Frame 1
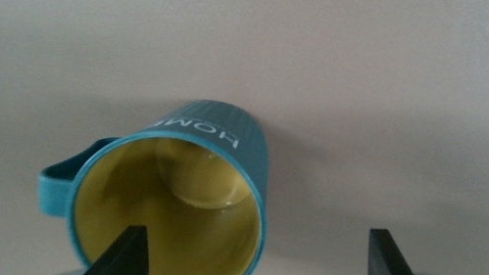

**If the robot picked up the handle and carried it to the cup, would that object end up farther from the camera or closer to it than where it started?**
farther

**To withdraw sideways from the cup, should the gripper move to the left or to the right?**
right

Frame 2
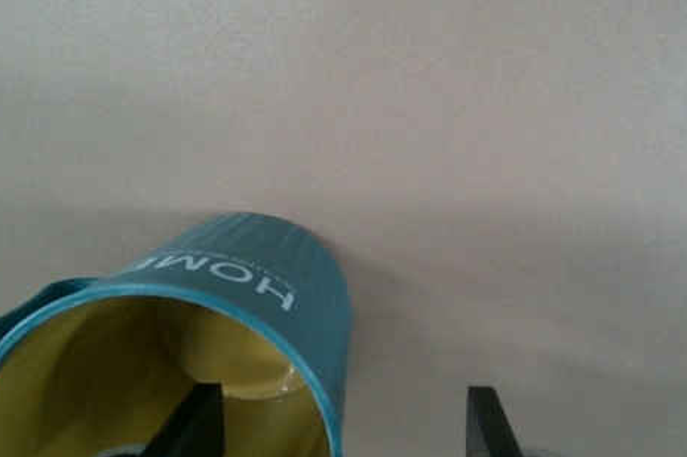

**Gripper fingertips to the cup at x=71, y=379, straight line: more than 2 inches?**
yep

